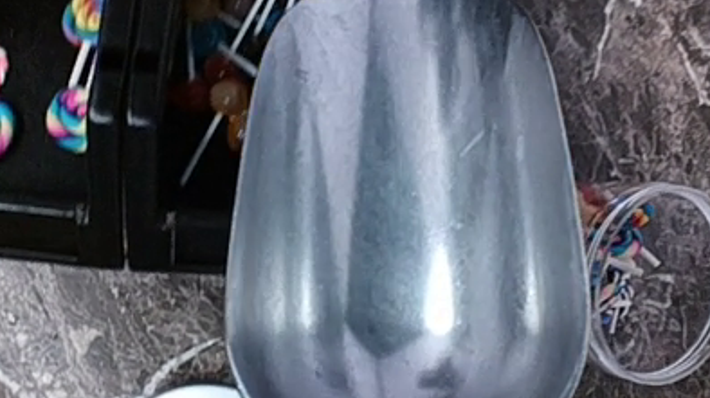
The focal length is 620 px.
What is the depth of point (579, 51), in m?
0.329
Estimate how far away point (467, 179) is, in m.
0.106
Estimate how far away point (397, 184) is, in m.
0.106
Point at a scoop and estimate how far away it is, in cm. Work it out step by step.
Location: (406, 305)
Endpoints: (227, 322), (586, 289)
Size in the image = sqrt((586 - 227)^2 + (322 - 289)^2) = 361 px
True size: about 5.8 cm
Depth = focal length * true size / size in the image = 620 * 5.8 / 361 = 10.0 cm
